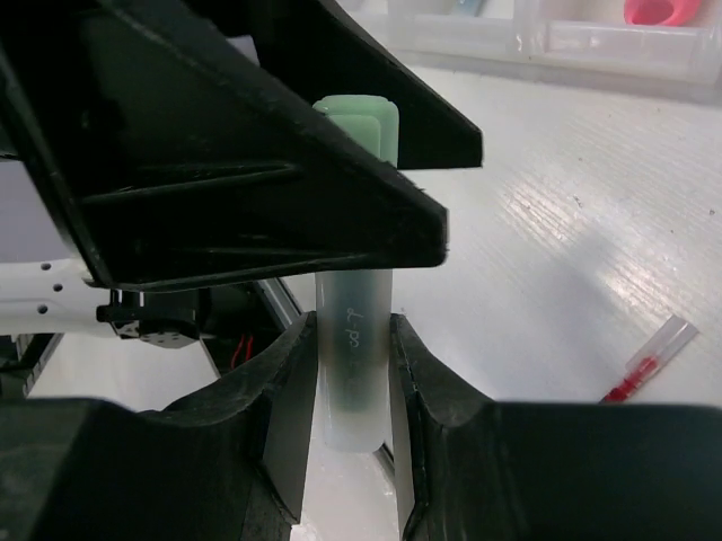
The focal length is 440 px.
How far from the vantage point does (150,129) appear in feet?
0.316

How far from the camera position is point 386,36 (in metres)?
0.406

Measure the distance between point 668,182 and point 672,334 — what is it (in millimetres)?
97

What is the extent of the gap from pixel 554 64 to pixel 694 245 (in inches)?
6.10

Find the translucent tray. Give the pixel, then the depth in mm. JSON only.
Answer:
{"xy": [587, 45], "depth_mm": 291}

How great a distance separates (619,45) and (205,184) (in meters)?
0.291

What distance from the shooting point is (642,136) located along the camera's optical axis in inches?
11.63

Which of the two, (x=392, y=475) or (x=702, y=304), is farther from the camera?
(x=392, y=475)

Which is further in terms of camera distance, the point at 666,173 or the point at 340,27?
the point at 666,173

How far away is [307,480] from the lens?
39.5cm

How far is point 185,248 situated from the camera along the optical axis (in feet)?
0.363

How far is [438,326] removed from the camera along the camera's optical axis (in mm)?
357

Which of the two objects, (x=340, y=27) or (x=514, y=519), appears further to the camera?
(x=340, y=27)

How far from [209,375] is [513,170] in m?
0.398

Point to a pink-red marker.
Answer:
(666, 11)

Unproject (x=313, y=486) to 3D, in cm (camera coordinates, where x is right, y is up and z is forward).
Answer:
(-5.2, -19.5, 39.1)

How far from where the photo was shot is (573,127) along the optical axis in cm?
32.3

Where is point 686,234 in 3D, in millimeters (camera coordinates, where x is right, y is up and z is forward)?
(195, 20, 270)

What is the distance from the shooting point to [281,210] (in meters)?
0.100

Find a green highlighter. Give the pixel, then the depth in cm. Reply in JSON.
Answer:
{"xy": [355, 304], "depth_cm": 13.1}

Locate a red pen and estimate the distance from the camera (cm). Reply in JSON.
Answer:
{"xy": [645, 363], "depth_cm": 26.8}
